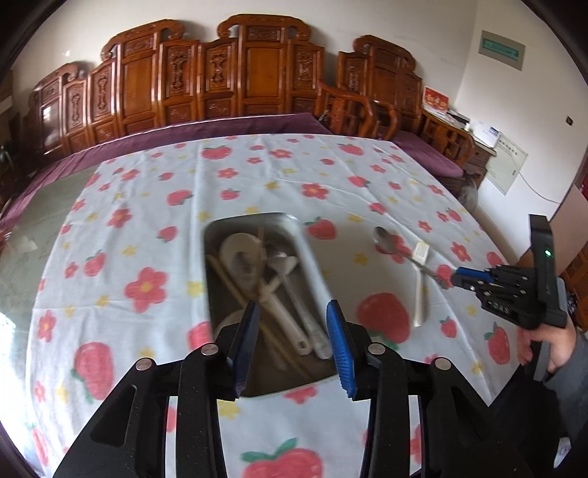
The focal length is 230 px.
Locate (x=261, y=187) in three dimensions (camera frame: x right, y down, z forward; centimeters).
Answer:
(-6.3, -12.0, 42.0)

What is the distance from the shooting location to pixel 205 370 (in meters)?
0.07

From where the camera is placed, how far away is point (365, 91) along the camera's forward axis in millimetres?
1124

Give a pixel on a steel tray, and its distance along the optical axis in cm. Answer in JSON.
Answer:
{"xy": [312, 264], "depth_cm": 25.2}

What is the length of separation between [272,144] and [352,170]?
22.3cm

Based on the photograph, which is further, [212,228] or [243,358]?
[212,228]

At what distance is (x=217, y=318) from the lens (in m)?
0.23

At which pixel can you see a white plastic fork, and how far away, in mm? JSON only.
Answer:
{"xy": [419, 290], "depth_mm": 300}

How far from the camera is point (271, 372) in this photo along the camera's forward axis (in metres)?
0.21

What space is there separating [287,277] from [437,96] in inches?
74.53

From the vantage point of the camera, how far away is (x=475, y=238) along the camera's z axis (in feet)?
1.38

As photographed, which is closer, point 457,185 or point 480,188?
point 457,185

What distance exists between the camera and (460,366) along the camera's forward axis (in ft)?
0.73

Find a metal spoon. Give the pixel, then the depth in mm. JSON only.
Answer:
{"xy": [384, 238], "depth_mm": 347}

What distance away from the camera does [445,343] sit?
0.25 m

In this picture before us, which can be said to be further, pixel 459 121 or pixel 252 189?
pixel 459 121

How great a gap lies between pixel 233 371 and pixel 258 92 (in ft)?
4.29

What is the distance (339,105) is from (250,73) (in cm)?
51.6

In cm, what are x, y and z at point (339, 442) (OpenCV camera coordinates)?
(4.7, 19.6, 16.5)

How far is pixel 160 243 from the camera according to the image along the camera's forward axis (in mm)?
304
